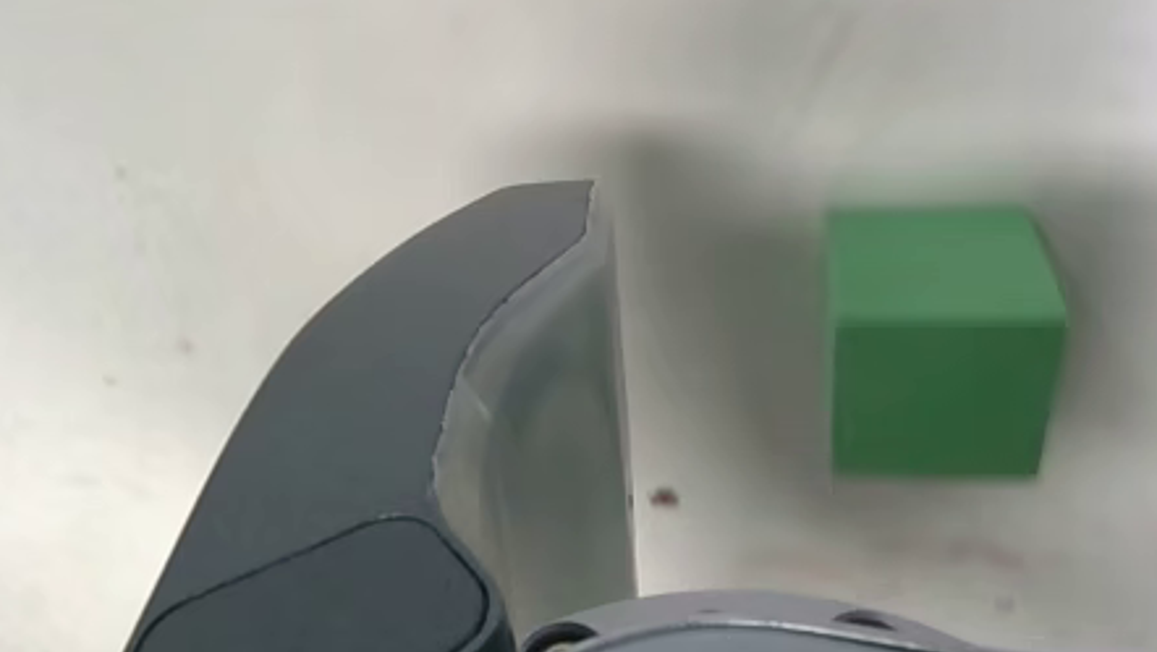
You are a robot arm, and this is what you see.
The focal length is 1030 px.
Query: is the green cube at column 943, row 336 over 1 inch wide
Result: yes
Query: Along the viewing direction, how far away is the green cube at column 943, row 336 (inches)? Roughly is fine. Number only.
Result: 7
